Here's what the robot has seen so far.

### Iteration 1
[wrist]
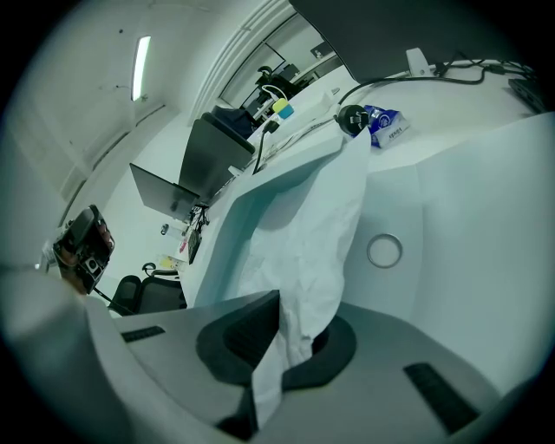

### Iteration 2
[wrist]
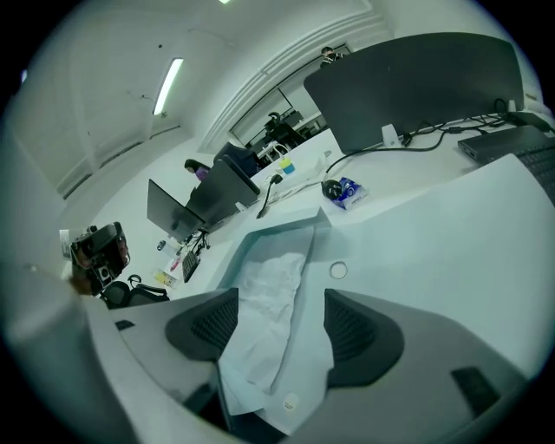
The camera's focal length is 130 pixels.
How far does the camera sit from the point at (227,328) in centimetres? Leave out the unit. 7.3
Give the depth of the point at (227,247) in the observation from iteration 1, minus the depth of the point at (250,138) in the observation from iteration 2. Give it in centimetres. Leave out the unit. -318.6
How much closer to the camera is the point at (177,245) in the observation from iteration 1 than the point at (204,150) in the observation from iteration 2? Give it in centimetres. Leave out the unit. 109.7
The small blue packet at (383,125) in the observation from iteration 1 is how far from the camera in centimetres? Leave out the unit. 11.1
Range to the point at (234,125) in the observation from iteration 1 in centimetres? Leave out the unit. 99.8
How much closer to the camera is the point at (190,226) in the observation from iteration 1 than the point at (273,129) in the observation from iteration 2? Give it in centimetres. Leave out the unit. 98.0
